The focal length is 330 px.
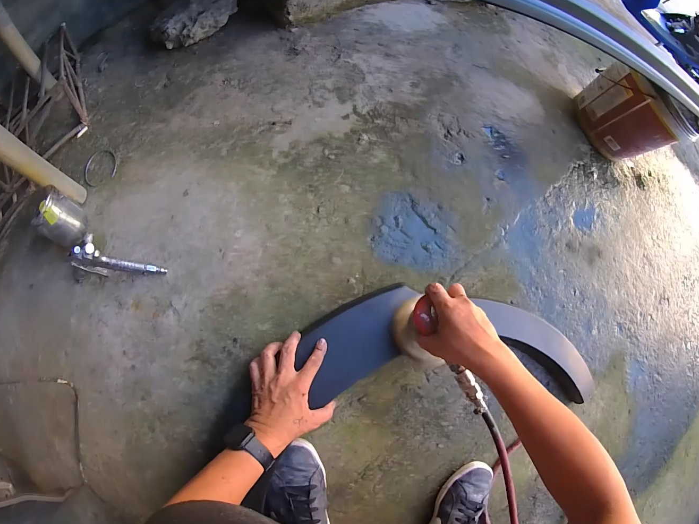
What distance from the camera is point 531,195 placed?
64.0cm

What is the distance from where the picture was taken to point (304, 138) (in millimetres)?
579

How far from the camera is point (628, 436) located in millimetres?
591

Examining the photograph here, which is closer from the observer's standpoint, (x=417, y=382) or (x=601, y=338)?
(x=417, y=382)

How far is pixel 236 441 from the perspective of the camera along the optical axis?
36.0 centimetres

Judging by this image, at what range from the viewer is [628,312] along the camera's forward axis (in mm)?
645

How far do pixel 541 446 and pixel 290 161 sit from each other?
578 millimetres

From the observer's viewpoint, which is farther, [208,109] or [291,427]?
[208,109]

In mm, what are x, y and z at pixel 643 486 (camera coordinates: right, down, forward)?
(991, 756, 570)

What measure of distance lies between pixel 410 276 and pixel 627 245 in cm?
68.9

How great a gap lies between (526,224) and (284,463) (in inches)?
26.02

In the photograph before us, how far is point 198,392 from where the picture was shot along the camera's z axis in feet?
1.601

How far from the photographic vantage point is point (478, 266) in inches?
23.39

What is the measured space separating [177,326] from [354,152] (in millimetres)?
437

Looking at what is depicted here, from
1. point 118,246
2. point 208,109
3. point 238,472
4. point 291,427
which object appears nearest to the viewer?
point 238,472

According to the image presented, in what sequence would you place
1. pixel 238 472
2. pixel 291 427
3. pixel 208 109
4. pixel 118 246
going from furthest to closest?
1. pixel 208 109
2. pixel 118 246
3. pixel 291 427
4. pixel 238 472

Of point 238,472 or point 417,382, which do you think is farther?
point 417,382

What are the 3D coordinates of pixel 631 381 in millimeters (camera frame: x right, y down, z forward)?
(778, 316, 615)

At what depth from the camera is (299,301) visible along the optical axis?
53.5 centimetres

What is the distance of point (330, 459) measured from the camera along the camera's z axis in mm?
491

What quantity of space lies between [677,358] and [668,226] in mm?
481

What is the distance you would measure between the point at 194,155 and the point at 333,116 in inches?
10.76

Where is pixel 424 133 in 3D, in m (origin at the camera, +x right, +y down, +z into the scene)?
(0.143, -0.264, 0.621)
